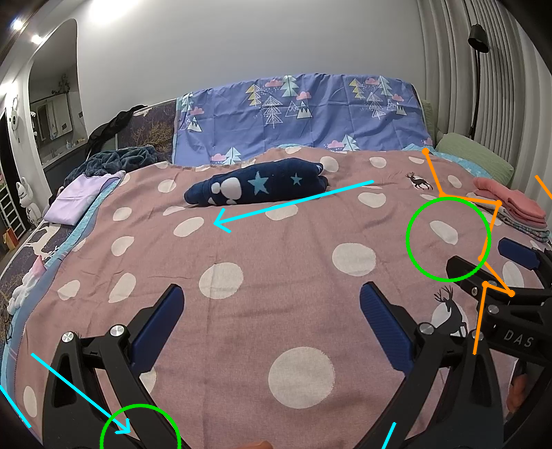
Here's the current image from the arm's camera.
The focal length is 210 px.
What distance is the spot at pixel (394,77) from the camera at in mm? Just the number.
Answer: 1008
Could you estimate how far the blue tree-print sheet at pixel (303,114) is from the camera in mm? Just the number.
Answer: 998
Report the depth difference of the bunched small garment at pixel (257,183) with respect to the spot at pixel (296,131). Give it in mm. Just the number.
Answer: -493
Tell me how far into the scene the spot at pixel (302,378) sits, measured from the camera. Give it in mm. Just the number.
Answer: 175
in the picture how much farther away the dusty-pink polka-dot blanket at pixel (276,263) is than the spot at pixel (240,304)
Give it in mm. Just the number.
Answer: 56
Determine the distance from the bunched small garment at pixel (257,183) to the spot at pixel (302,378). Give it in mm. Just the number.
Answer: 435
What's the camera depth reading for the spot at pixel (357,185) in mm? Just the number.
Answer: 635
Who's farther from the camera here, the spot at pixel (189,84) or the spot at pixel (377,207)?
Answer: spot at pixel (189,84)
